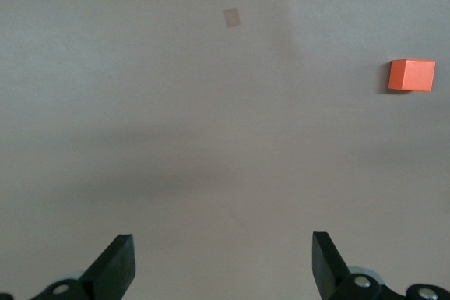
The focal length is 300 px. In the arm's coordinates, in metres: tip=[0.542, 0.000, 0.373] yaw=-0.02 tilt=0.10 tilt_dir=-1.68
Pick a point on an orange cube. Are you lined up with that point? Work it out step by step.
Orange cube: at (411, 74)
Going straight down, the gripper lands at: (239, 119)
Gap right in the picture ≈ 0.275 m
Gap up in the picture ≈ 0.077 m
Picture right, in the arm's axes = (cos(yaw), sin(yaw)) = (cos(-0.02), sin(-0.02)) = (1.000, -0.020)
Picture up, in the arm's axes = (-sin(yaw), cos(yaw)) = (0.020, 1.000)
Move = gap right * picture right + gap up * picture up = 0.275 * (1.000, -0.020) + 0.077 * (0.020, 1.000) = (0.277, 0.071) m
Target = tip + move = (0.542, 0.000) + (0.277, 0.071) = (0.819, 0.071) m
Length of the move = sqrt(0.277^2 + 0.071^2) = 0.286 m
Lined up (within 0.02 m)? 0.286 >= 0.02, so no
